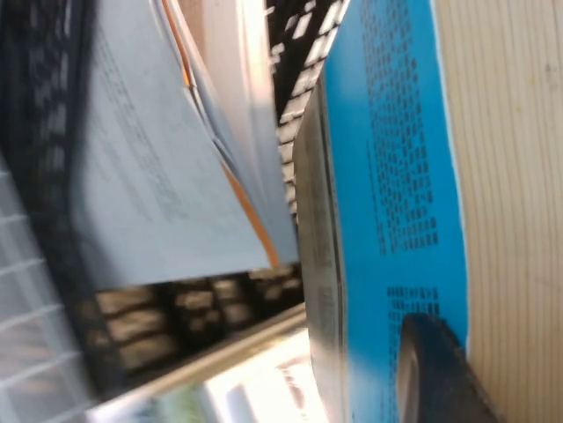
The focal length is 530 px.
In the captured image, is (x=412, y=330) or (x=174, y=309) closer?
(x=412, y=330)

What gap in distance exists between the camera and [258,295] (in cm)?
47.5

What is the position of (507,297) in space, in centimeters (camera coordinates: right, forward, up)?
(4.1, 9.7, -1.4)

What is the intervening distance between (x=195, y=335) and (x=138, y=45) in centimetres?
25.3

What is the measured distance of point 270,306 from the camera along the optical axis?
476 millimetres

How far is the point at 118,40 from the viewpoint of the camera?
0.876 feet

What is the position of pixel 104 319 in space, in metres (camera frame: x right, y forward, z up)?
(-0.125, 0.385, -0.073)

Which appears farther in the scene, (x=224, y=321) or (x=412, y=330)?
(x=224, y=321)

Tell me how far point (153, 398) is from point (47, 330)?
0.11 m

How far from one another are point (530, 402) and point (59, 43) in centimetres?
29.1

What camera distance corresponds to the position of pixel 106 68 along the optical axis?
28.5cm

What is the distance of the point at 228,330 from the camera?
0.45 meters

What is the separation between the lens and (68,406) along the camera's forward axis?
42.0cm

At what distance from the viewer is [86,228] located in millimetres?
403

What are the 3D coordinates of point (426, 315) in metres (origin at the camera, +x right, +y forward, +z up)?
(0.030, 0.108, -0.020)

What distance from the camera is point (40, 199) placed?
0.41 metres

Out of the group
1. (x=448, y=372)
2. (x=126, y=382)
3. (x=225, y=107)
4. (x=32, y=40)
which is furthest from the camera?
(x=126, y=382)

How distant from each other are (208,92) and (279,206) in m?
0.06

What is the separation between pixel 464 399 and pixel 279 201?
173 millimetres

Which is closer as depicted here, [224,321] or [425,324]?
[425,324]

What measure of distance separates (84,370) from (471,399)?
413mm

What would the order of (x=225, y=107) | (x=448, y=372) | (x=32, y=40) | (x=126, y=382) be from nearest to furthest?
(x=448, y=372) → (x=225, y=107) → (x=32, y=40) → (x=126, y=382)

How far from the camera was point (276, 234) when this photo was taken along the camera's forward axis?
9.50 inches
